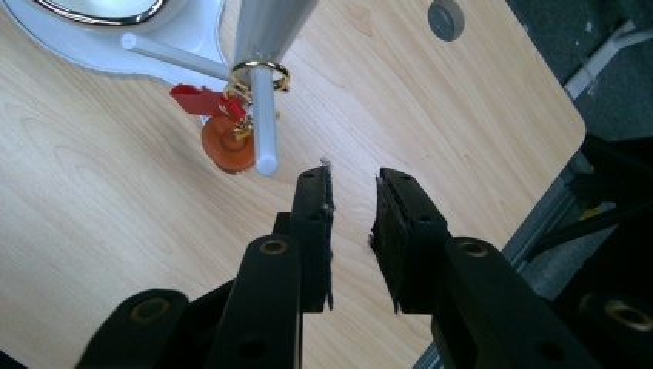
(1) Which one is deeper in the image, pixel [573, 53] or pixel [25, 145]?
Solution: Pixel [573, 53]
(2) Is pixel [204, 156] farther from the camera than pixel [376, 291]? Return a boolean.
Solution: False
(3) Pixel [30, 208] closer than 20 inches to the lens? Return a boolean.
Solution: True
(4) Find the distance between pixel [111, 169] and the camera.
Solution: 11.0 inches
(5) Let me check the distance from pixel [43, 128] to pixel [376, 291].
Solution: 13.3 inches
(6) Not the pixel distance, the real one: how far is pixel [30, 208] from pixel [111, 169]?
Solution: 2.5 inches
